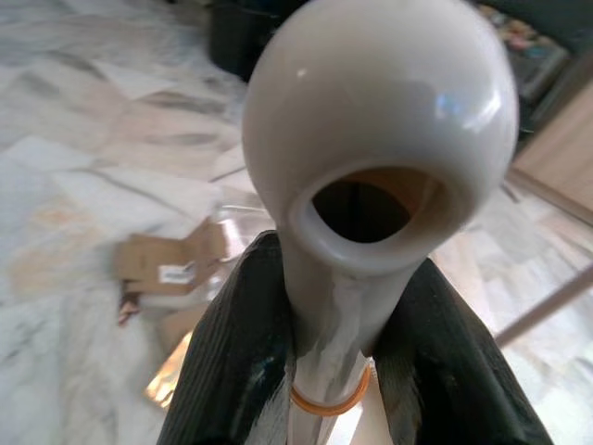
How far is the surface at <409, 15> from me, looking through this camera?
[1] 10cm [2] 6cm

2

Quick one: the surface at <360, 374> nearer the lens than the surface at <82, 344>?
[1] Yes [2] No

1

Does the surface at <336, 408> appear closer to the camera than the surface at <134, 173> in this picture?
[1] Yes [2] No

1

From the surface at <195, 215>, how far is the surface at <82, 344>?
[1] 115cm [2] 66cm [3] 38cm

3

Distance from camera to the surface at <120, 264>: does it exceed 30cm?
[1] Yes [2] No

1

